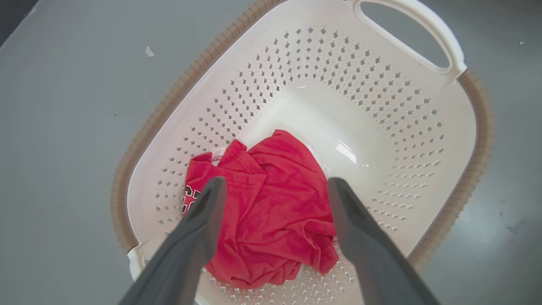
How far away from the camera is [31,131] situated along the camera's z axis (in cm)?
38.9

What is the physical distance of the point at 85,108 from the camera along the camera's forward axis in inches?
15.53

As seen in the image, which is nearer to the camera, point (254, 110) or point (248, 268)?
point (248, 268)

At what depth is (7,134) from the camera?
0.389m

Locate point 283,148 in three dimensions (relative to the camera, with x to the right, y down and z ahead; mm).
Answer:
(15, -4, 305)

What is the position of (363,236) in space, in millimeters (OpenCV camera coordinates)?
(26, 24, 72)

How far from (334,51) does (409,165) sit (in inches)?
5.36

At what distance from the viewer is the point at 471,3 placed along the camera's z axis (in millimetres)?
348

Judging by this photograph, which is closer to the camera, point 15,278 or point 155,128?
point 155,128

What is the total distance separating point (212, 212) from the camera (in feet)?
0.295

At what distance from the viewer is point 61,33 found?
16.58 inches

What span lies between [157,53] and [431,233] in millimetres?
430

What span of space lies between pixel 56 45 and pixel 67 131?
154 mm

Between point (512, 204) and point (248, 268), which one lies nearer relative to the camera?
point (248, 268)

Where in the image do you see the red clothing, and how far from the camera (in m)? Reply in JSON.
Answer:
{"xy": [271, 213], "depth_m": 0.282}

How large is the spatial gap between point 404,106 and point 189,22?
356mm

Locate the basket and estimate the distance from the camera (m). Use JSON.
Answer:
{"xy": [478, 140], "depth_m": 0.183}

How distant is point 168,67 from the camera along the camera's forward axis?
1.324ft

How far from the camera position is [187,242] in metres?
0.077
